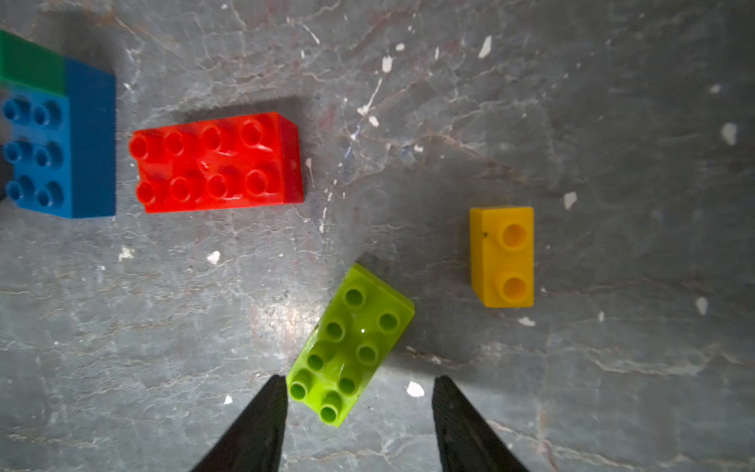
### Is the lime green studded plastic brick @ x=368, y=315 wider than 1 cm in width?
yes

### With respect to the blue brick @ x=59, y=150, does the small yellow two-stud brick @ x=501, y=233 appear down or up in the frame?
down

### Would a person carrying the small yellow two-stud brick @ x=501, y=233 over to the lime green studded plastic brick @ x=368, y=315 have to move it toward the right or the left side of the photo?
left

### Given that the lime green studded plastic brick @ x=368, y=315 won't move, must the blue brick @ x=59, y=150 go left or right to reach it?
right

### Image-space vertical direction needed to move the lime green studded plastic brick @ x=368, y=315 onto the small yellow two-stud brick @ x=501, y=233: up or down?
up

